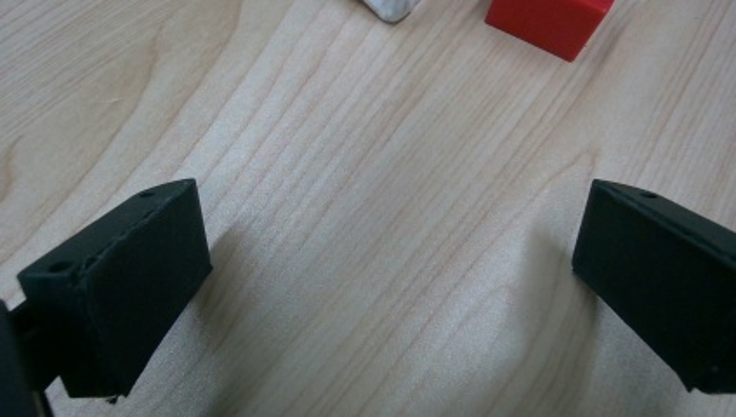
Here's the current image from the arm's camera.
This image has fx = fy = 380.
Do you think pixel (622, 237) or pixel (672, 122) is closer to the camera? Pixel (622, 237)
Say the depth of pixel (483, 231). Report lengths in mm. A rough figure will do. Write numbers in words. Ninety-nine millimetres
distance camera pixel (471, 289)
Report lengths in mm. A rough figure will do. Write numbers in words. Ninety-four millimetres
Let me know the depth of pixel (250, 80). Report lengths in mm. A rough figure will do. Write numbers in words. One hundred fifteen millimetres
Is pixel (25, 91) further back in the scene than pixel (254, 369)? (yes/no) Yes
